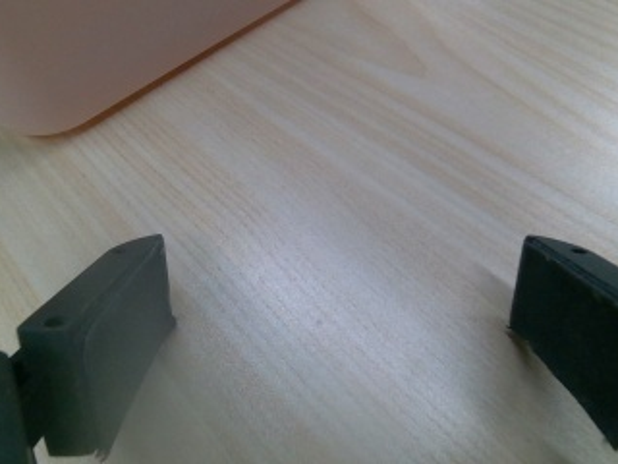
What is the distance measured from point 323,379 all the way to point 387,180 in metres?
0.074

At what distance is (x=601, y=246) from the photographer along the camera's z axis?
0.139m

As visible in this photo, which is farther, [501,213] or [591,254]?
[501,213]

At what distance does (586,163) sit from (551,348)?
98 millimetres

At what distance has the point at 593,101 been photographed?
0.169 metres

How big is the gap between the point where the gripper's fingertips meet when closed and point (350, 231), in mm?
35

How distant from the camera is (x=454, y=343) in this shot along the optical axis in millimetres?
127

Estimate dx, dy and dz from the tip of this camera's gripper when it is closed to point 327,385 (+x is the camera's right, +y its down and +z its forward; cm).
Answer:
(-0.2, 3.9, 1.0)

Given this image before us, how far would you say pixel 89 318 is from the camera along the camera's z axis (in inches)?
2.69

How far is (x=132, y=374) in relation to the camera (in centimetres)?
8.2

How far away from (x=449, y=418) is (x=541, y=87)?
13.7 cm

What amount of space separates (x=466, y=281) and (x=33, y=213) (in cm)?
15.8

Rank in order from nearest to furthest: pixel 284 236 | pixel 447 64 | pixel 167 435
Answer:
pixel 167 435 < pixel 284 236 < pixel 447 64

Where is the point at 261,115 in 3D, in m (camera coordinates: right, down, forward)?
(-0.020, -0.048, 0.173)

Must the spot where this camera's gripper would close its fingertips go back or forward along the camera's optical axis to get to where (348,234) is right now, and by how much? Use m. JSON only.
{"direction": "forward", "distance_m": 0.033}

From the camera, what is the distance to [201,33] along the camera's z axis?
18.1 cm

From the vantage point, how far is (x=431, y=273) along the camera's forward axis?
0.452ft

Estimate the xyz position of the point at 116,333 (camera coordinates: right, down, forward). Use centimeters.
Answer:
(-3.5, 1.8, 7.6)

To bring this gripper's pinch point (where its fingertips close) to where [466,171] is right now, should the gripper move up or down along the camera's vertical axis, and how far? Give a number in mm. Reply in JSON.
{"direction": "up", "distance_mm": 29}

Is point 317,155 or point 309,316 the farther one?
point 317,155

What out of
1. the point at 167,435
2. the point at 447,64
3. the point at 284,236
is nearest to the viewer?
the point at 167,435

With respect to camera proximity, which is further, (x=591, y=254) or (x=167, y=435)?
(x=167, y=435)

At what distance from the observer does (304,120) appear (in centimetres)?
17.1

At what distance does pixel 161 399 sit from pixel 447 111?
0.483 ft

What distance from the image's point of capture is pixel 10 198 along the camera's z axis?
0.524 feet

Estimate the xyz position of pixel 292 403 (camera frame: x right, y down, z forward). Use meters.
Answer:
(-0.005, 0.049, 0.121)

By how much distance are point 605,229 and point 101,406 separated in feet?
0.514
